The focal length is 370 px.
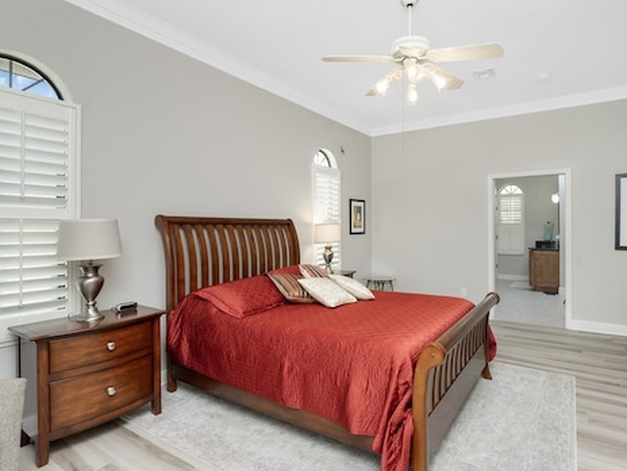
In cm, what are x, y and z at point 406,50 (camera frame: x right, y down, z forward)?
(61, -121, 231)

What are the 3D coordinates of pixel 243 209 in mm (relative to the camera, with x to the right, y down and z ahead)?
(-724, -292, 4093)

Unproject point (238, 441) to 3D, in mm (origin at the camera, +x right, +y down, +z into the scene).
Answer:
(-465, 1332, 2498)

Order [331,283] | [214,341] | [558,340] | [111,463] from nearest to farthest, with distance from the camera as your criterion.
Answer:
[111,463], [214,341], [331,283], [558,340]

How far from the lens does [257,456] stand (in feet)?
7.62

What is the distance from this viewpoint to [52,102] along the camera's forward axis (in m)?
2.70

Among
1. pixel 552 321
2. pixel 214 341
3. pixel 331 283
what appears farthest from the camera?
pixel 552 321

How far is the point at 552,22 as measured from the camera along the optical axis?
2.80 metres

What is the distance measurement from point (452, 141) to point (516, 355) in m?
3.22

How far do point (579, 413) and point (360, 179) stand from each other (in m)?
4.30

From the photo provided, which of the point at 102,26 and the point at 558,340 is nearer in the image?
the point at 102,26

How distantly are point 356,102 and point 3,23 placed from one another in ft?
11.6

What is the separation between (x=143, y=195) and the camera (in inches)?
127

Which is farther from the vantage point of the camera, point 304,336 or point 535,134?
point 535,134

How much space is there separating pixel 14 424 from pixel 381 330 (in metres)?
1.88

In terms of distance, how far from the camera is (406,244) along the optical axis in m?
5.99

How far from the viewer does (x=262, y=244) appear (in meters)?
4.08

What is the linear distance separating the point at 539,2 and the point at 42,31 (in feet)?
11.7

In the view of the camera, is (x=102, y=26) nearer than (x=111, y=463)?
No

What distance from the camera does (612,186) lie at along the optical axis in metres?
4.23

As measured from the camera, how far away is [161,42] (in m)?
3.32

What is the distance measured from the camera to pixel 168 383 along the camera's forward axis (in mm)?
3316

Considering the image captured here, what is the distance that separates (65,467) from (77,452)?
5.5 inches
